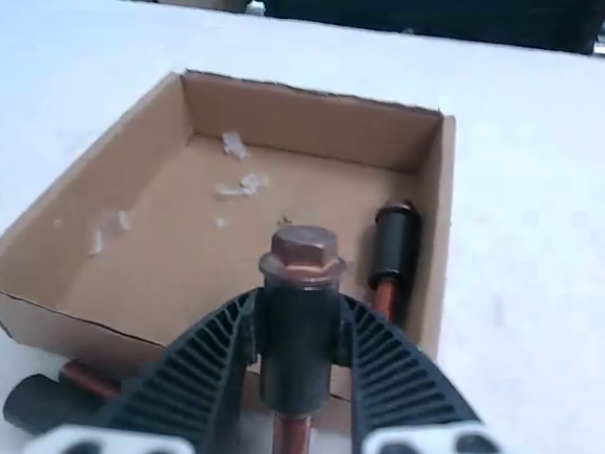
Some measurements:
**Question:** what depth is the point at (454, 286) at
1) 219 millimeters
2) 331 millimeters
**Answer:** 1

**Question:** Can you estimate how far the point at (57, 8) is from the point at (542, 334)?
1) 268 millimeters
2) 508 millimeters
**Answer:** 2

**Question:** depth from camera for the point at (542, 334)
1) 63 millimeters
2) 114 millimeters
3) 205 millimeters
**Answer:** 3

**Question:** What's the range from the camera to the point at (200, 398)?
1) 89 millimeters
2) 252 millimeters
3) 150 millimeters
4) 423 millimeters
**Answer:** 1

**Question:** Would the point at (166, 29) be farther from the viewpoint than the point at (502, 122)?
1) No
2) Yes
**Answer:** 2

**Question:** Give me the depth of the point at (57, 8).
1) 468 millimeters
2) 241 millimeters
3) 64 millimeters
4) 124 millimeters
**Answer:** 1

